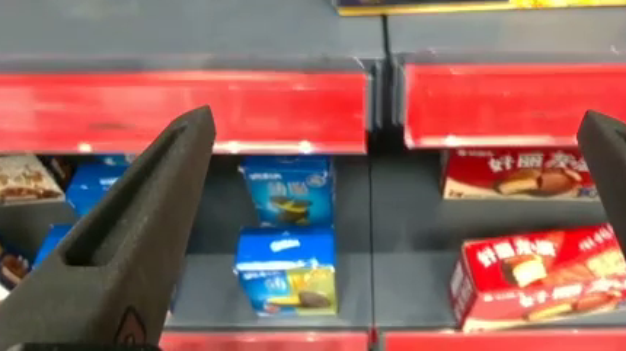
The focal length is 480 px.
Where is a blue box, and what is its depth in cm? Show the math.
Position in the image: (288, 181)
Edges: (249, 190), (332, 190)
Span in the image = 332 - 249 = 83 px
True span ≈ 9.8 cm
Depth = focal length * true span / span in the image = 480 * 9.8 / 83 = 56.7 cm
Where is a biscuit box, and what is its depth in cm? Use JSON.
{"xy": [535, 277], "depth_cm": 46.9}
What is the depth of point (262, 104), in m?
0.230
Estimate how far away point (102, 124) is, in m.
0.237
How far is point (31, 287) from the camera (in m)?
0.070
